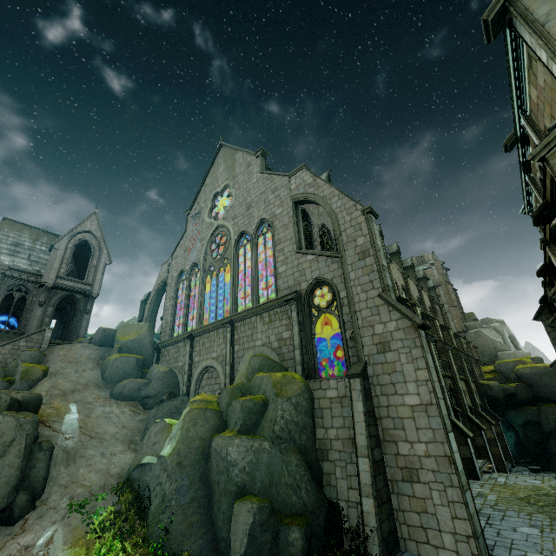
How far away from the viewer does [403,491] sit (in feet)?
33.4

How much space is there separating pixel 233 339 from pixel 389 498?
11738mm

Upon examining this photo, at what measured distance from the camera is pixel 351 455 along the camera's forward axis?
436 inches

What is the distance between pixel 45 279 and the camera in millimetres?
25766

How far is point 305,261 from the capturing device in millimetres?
16875

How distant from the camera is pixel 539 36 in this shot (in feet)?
23.8

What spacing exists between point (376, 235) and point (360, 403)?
8011 millimetres

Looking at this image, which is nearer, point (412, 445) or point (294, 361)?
point (412, 445)

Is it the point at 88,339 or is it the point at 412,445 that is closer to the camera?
the point at 412,445

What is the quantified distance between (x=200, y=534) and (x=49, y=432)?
29.4ft

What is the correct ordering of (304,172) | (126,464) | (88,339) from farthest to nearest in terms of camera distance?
(88,339)
(304,172)
(126,464)

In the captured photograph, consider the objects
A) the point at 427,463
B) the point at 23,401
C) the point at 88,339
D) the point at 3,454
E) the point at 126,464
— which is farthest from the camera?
the point at 88,339

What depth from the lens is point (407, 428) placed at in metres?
10.7

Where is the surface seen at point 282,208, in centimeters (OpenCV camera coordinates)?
(34, -498, 1981)

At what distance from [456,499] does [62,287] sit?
3264cm

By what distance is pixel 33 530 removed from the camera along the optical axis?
9750mm

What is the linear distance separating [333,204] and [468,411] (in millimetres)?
21797

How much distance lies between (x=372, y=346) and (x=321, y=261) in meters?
5.63

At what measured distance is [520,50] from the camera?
8.84 meters

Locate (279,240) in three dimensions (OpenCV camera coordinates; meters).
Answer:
(0.09, -2.59, 19.08)

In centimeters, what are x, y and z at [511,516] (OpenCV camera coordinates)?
(1007, 1029, 1200)

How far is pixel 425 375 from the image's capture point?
10812 mm

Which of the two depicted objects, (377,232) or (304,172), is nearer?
(377,232)
